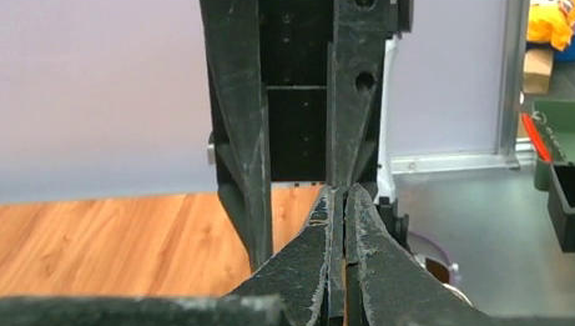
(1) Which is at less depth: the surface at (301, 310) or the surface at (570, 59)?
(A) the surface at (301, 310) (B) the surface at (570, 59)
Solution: A
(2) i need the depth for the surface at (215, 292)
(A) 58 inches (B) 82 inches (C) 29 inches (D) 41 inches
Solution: C
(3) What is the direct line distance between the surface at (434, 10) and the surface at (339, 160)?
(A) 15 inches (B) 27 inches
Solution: B
